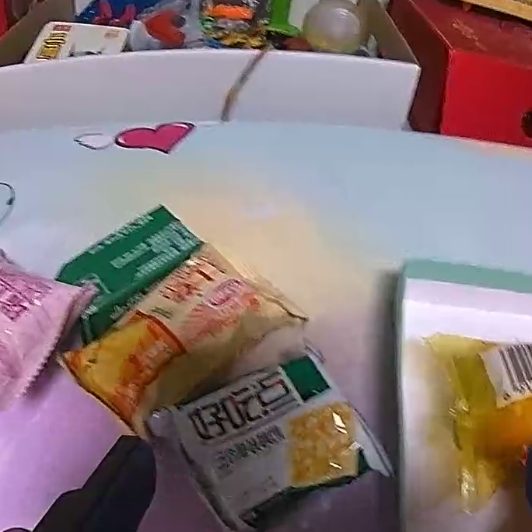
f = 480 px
**Question:** If this photo is mirrored horizontally, which side of the pink packet at (5, 319) will the orange-yellow packet at (183, 334) be on, right or left?
**Answer:** Left

**Question:** If objects are stored in an array ordered by image column, with index 0 at the left, which gets index 0: the grey-green cracker packet at (267, 451) or the orange-yellow packet at (183, 334)?
**Answer:** The orange-yellow packet

**Question:** Which way, left or right in the image, would the pink packet at (5, 319) be shoved if the grey-green cracker packet at (267, 451) were pushed straight into it?
**Answer:** Left

**Question:** Sliding a ruler held flat across the picture from its bottom edge upward, which of the grey-green cracker packet at (267, 451) or the green packet at (128, 257) does the ruler reach first?
**Answer:** The grey-green cracker packet

